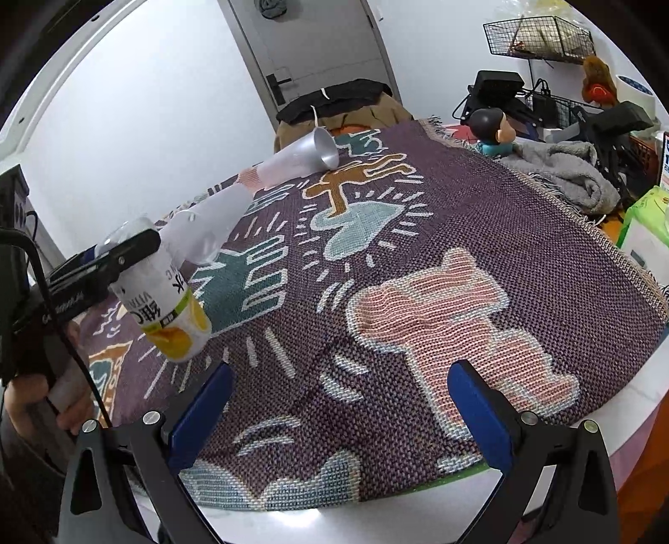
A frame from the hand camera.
how far between pixel (428,169) and the patterned cloth seen at (419,235)
Reply in plain English.
=> I get 0.162 meters.
Between pixel (215,106) and the patterned cloth seen at (419,235), what's closest to the camera? Reply in plain English.
=> I'd say the patterned cloth seen at (419,235).
If I'm looking through this camera, how far away is pixel (457,281)? Reply in plain English.
=> It's about 0.170 meters away.
What's the distance from my viewpoint to pixel (211,463)? Reply in plain English.
=> Its depth is about 0.124 meters.
